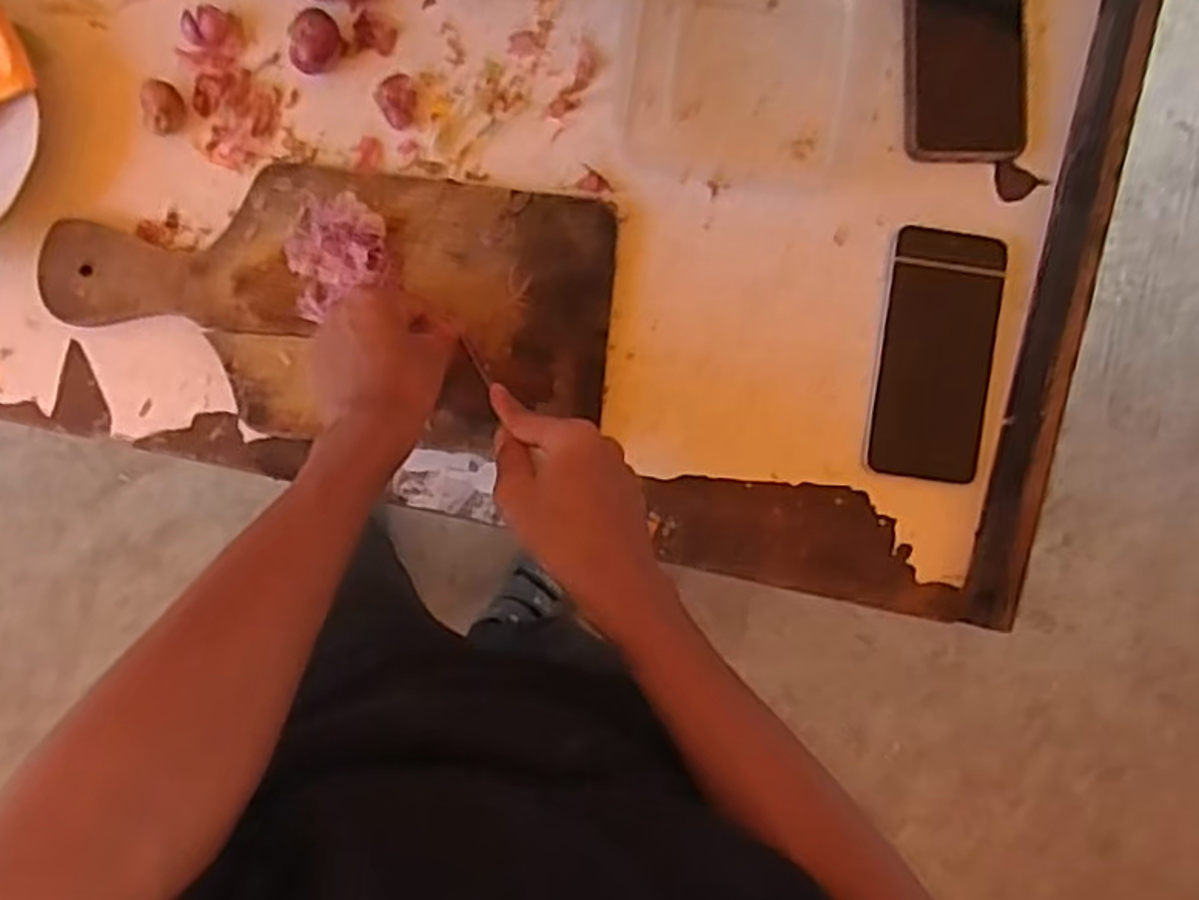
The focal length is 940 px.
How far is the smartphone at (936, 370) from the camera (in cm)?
62.1
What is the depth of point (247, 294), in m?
0.580
